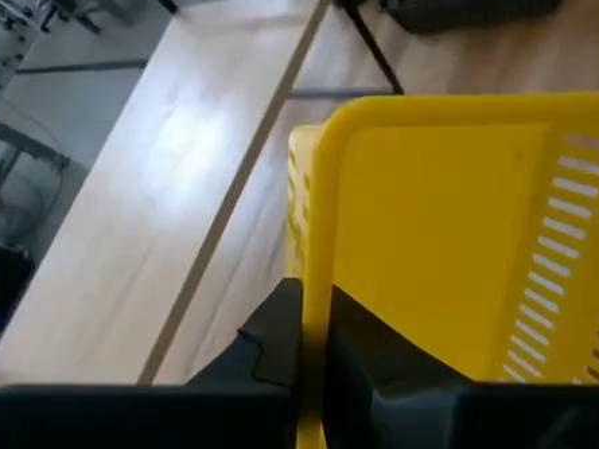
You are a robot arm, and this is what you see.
1. In this picture, how far from the camera is the surface at (528, 268) in inches?
Its depth is about 7.0 inches.
2. Depth to the surface at (498, 65), please. Answer in inches.
About 15.4 inches from the camera.
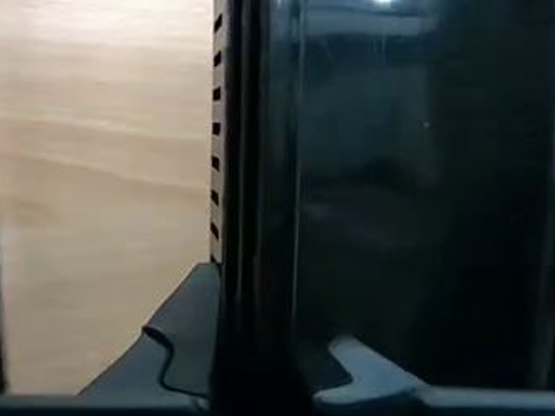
3. In this picture, how far from the camera is the surface at (511, 196) in inches?
Its depth is about 7.8 inches.
4. Depth to the surface at (526, 378), please. Answer in inches.
About 8.2 inches from the camera.
